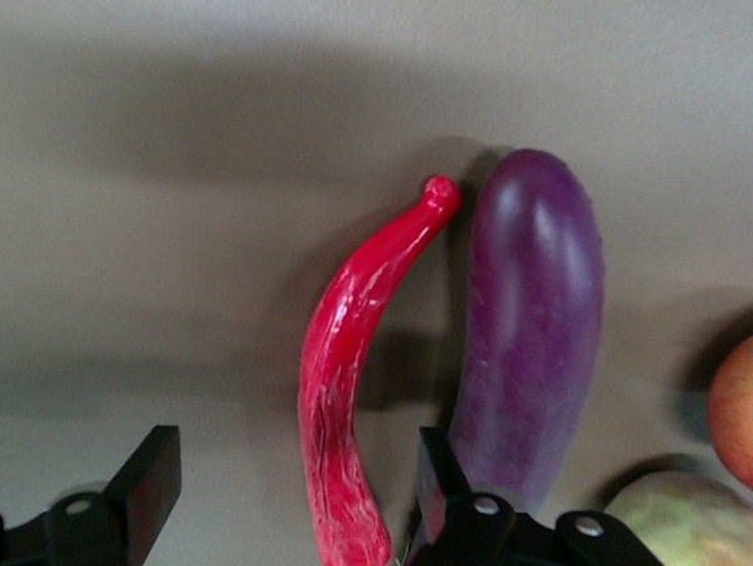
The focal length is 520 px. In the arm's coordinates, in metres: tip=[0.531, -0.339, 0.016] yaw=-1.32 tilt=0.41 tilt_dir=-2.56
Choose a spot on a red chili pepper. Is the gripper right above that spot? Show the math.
Red chili pepper: pixel (354, 378)
Where the gripper would land: (297, 430)
Offset right in the image ≈ 0.019 m
Offset up in the image ≈ 0.019 m
Image right, in the arm's axes = (cos(yaw), sin(yaw)) = (cos(-1.32), sin(-1.32)) = (0.248, -0.969)
Image up, in the arm's axes = (-sin(yaw), cos(yaw)) = (0.969, 0.248)
Move = offset right * image right + offset up * image up = 0.019 * (0.248, -0.969) + 0.019 * (0.969, 0.248) = (0.023, -0.014) m
Target = tip + move = (0.531, -0.339) + (0.023, -0.014) = (0.554, -0.353) m
Length of the move = sqrt(0.023^2 + (-0.014)^2) = 0.027 m
Lined up (within 0.02 m)? 0.027 >= 0.02, so no
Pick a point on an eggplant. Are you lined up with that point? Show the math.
Eggplant: pixel (534, 325)
Where the gripper would land: (297, 430)
Offset right in the image ≈ 0.071 m
Offset up in the image ≈ 0.042 m
Image right, in the arm's axes = (cos(yaw), sin(yaw)) = (cos(-1.32), sin(-1.32)) = (0.248, -0.969)
Image up, in the arm's axes = (-sin(yaw), cos(yaw)) = (0.969, 0.248)
Move = offset right * image right + offset up * image up = 0.071 * (0.248, -0.969) + 0.042 * (0.969, 0.248) = (0.058, -0.058) m
Target = tip + move = (0.531, -0.339) + (0.058, -0.058) = (0.589, -0.397) m
Length of the move = sqrt(0.058^2 + (-0.058)^2) = 0.082 m
Lined up (within 0.02 m)? 0.082 >= 0.02, so no
